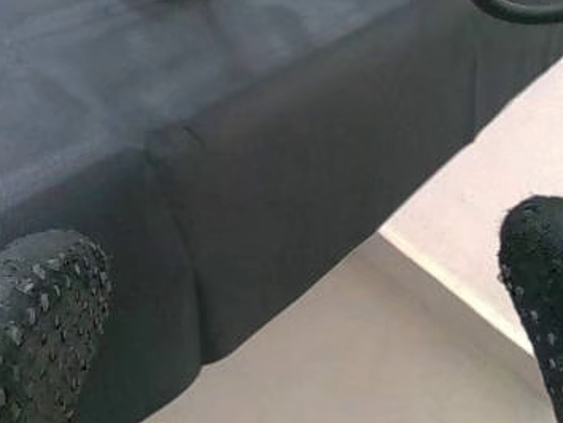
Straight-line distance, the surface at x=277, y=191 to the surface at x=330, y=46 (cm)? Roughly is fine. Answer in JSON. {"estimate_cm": 7}
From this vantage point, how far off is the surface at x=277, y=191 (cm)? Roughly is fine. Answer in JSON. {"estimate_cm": 26}
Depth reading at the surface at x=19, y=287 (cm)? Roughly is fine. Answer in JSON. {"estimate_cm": 8}
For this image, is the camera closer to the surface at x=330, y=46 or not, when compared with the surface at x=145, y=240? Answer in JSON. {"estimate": false}
